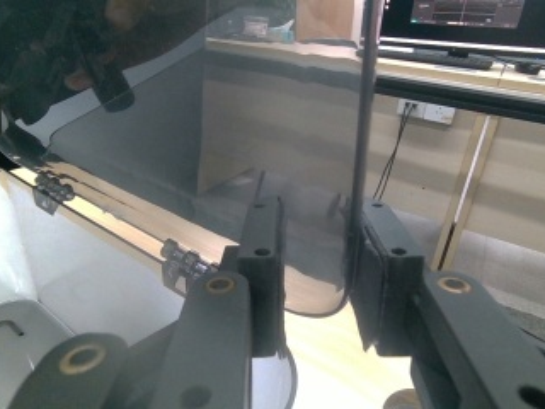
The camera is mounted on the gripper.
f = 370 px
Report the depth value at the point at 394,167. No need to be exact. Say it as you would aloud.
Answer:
One hundred twenty-six centimetres.
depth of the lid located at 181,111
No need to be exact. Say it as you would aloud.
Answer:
Fourteen centimetres.
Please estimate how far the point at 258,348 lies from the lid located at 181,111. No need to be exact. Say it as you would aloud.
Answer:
Nine centimetres.
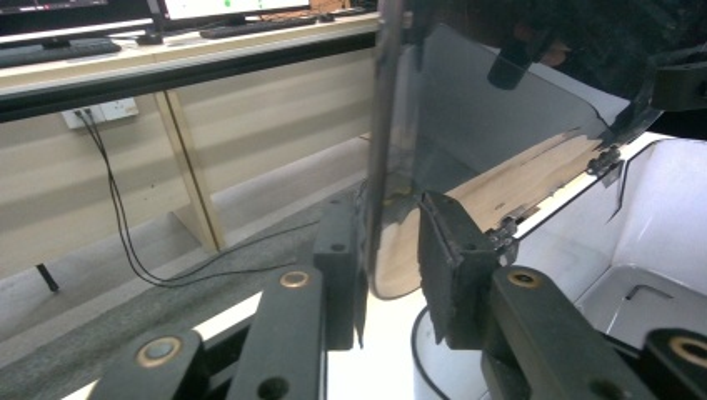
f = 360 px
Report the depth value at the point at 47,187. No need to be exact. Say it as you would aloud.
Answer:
Ninety-seven centimetres.
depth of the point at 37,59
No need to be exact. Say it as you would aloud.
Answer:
One hundred six centimetres.
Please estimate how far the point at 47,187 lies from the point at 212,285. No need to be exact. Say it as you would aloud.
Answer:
Fifty-six centimetres.
